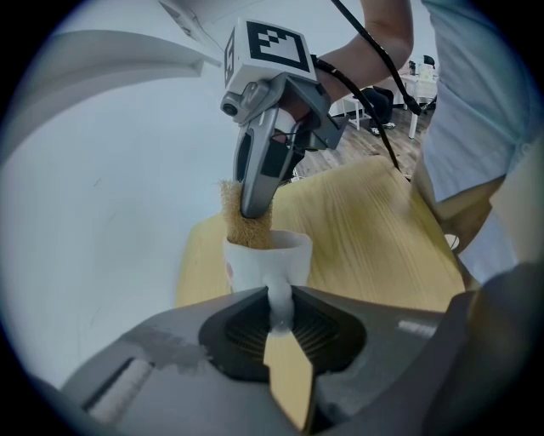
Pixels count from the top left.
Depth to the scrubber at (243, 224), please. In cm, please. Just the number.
12.7
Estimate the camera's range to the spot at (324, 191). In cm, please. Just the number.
23.5
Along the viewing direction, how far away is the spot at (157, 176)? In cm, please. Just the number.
33.4
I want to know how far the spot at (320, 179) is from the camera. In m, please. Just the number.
0.254
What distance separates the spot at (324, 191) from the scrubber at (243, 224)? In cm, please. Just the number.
17.7
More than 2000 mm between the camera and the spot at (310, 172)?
No
